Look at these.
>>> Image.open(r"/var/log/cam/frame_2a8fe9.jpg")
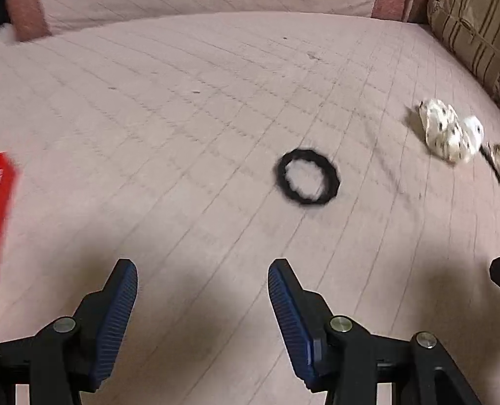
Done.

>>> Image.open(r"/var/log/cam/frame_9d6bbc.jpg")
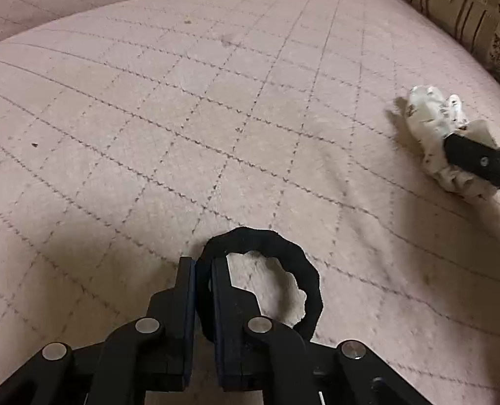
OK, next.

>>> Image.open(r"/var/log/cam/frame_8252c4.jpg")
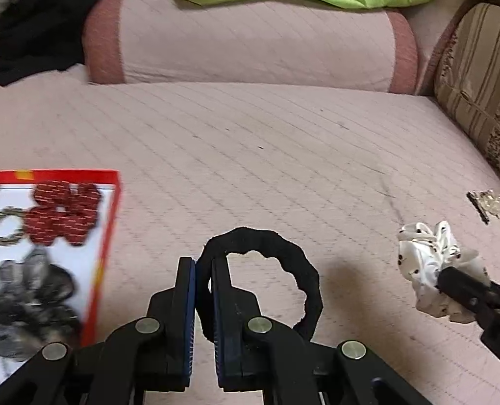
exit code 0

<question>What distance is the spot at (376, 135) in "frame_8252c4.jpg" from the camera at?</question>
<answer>About 48.9 cm.</answer>
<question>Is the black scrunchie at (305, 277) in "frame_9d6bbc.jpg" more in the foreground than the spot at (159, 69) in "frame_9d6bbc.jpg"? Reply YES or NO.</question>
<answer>YES.</answer>
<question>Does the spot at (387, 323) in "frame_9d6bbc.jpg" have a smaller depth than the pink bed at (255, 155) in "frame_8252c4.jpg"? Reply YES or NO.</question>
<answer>YES.</answer>
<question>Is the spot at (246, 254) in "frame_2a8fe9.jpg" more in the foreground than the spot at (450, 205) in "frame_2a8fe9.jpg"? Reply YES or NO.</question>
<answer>YES.</answer>
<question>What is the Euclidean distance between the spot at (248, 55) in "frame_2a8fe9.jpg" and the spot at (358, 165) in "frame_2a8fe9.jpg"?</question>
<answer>About 19.6 cm.</answer>
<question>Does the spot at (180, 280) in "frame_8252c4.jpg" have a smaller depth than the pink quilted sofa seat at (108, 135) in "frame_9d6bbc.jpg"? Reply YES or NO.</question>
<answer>YES.</answer>
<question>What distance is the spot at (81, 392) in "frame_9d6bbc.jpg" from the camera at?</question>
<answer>About 5.7 cm.</answer>
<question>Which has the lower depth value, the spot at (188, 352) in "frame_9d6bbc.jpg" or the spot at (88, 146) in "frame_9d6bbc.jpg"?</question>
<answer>The spot at (188, 352) in "frame_9d6bbc.jpg".</answer>
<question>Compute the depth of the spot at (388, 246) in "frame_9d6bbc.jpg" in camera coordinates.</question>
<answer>About 15.0 cm.</answer>
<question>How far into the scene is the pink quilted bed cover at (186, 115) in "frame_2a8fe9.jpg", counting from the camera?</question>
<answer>About 28.1 cm.</answer>
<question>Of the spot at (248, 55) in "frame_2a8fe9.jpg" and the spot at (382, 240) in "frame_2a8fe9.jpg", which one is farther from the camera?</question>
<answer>The spot at (248, 55) in "frame_2a8fe9.jpg".</answer>
